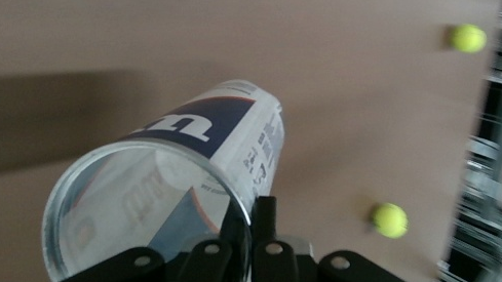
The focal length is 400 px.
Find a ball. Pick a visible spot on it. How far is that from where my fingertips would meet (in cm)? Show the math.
Where the fingertips would meet: pixel (252, 234), depth ≈ 16.4 cm
Ball: pixel (389, 217), depth ≈ 81.6 cm
Forward = object depth - fingertip depth = 81.6 - 16.4 = 65.2 cm
Right of the fingertips ≈ 24.1 cm
Down from the fingertips ≈ 21.3 cm
Total distance = √(forward² + right² + down²) = √(65.2² + 24.1² + 21.3²) = 72.7 cm
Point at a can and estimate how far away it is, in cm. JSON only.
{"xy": [161, 188], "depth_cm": 20.5}
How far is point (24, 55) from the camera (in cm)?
30.7
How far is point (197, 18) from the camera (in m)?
0.417
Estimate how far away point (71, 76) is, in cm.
33.7
